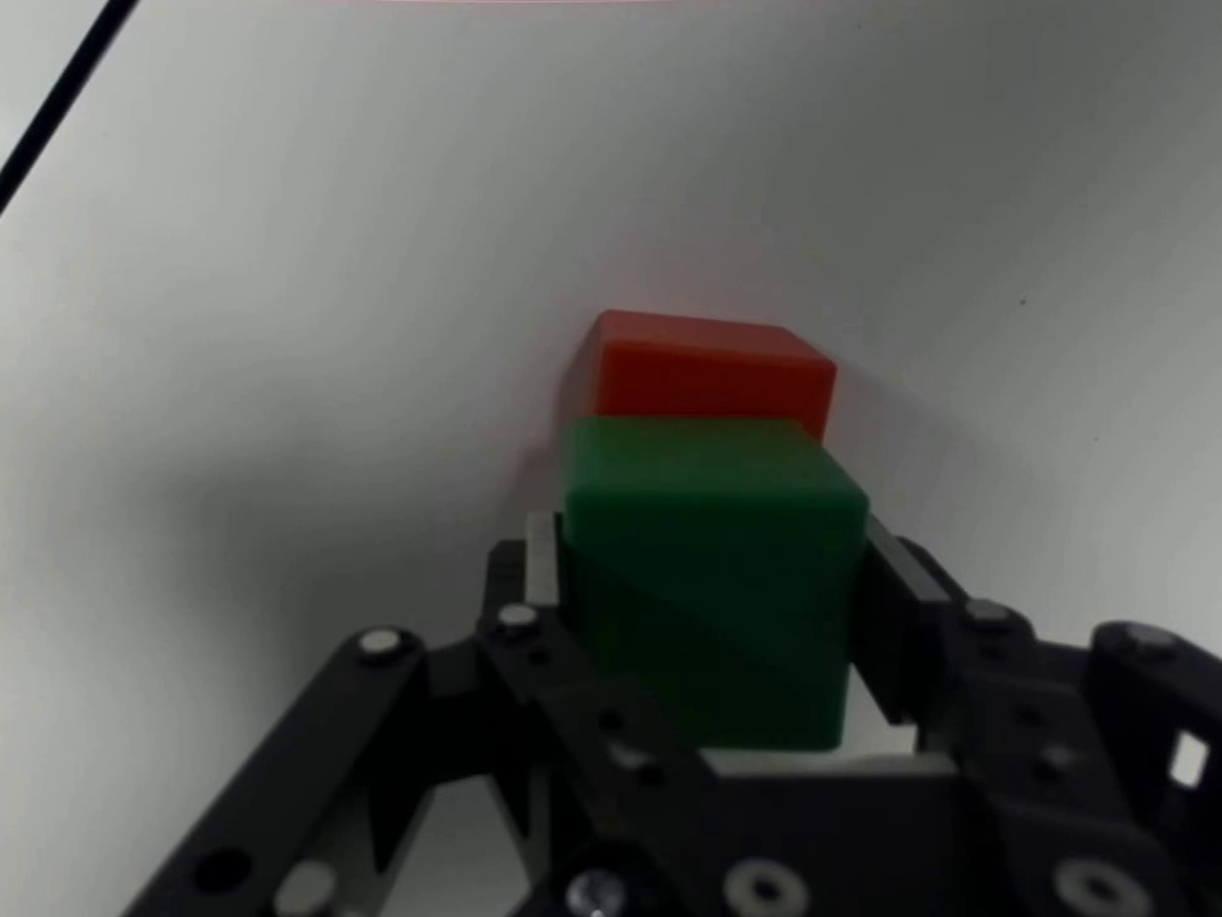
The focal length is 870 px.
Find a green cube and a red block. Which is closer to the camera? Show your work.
Green cube: pixel (716, 507), depth ≈ 14.5 cm
Red block: pixel (686, 367), depth ≈ 19.0 cm
Compare the depths: 14.5 < 19.0
Closer to the camera: green cube
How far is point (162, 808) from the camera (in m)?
0.292
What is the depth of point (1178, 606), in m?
0.247
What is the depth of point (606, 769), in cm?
8.7
